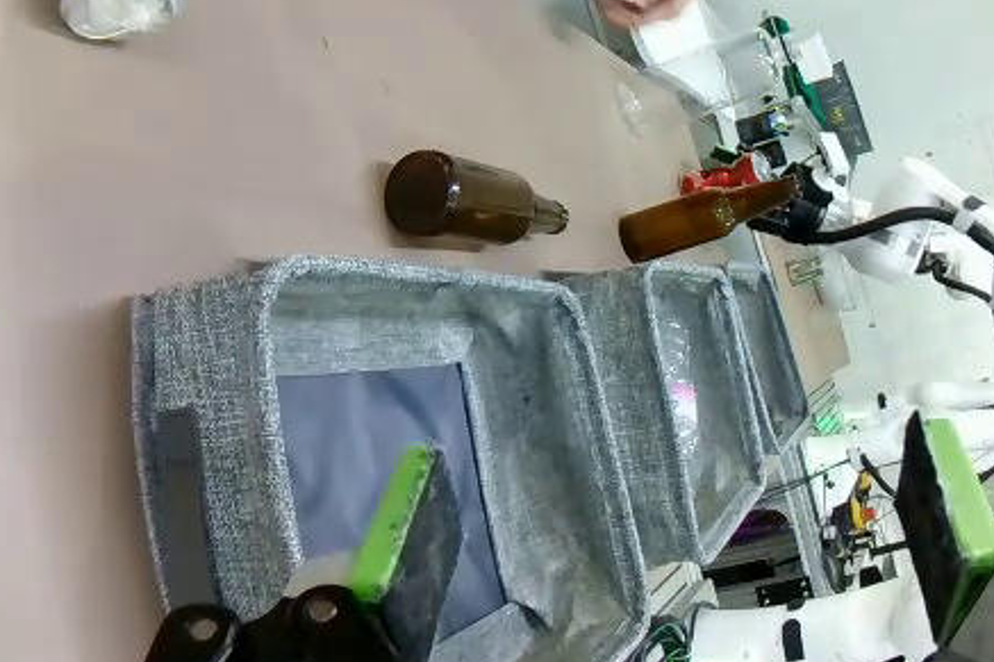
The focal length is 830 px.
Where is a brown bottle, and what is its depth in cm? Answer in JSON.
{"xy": [435, 194], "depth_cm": 49.0}
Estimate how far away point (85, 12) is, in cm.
30.8
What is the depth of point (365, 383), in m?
0.43
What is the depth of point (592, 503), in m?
0.50
